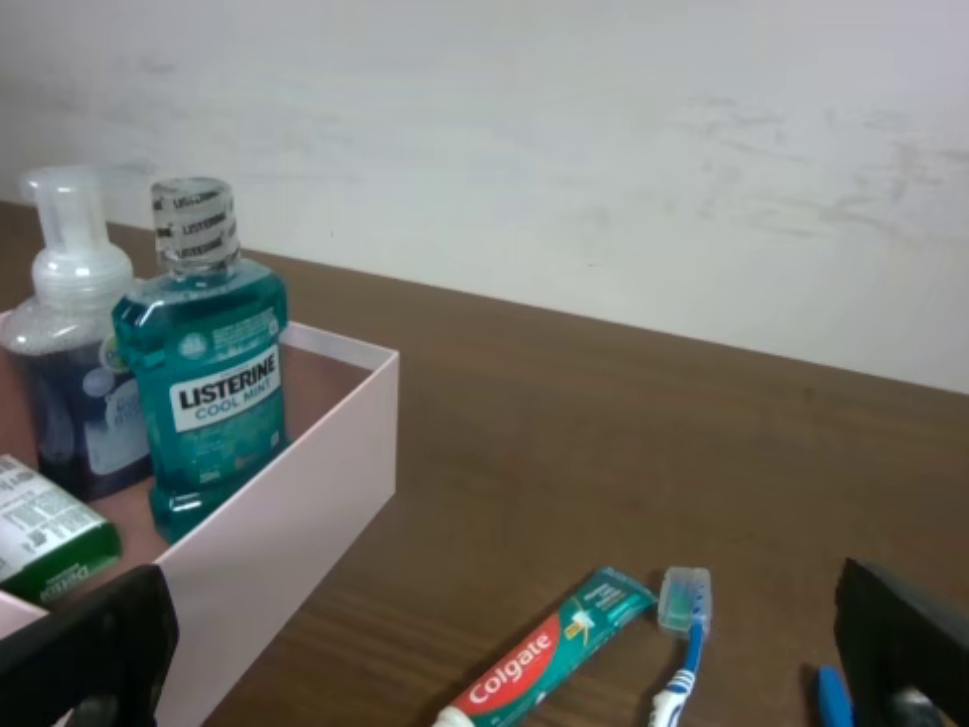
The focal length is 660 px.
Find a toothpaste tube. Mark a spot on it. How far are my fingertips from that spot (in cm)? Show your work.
Where the fingertips would meet: at (487, 601), depth ≈ 9.5 cm
Toothpaste tube: at (612, 596), depth ≈ 31.1 cm
Ahead = object depth - fingertip depth = 31.1 - 9.5 = 21.6 cm
Right of the fingertips ≈ 5.9 cm
Down from the fingertips ≈ 7.7 cm
Distance = √(ahead² + right² + down²) = √(21.6² + 5.9² + 7.7²) = 23.7 cm
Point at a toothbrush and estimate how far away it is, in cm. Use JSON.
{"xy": [685, 588], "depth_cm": 31.8}
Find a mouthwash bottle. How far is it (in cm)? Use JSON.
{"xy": [200, 320], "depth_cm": 27.6}
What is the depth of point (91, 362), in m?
0.317
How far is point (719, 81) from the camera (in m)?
0.518
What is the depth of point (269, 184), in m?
0.672
